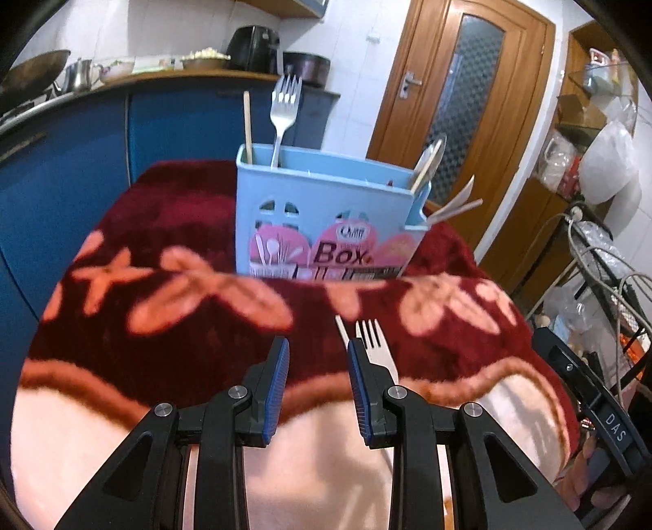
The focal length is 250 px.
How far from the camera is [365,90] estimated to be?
113.5 cm

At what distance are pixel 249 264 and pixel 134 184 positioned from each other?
0.298 meters

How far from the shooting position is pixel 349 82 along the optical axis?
1134 mm

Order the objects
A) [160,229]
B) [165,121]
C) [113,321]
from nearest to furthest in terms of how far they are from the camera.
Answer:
[113,321]
[160,229]
[165,121]

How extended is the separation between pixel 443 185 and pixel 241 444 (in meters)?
1.570

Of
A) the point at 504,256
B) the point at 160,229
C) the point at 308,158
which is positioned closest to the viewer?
the point at 308,158

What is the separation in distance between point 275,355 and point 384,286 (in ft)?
0.583

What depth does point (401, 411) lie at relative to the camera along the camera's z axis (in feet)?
0.225

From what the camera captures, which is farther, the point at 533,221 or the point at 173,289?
the point at 533,221

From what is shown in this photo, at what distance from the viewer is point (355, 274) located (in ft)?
0.837

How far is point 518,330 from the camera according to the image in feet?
0.820

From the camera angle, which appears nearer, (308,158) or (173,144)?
(308,158)

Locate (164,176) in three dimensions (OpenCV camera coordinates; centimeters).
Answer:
(-27.1, -17.9, 35.1)

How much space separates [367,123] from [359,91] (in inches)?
8.25

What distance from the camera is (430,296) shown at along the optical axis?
0.852 feet

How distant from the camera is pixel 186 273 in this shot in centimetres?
20.7

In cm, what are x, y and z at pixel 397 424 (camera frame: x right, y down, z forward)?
(2.4, 4.5, 6.6)

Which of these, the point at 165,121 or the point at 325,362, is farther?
the point at 165,121

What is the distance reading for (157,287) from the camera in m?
0.188

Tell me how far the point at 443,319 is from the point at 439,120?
1.361 metres

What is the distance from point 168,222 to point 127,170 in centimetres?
37.9

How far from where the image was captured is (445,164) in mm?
1219

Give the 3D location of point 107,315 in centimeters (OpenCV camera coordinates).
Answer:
(-17.7, 3.0, 15.2)
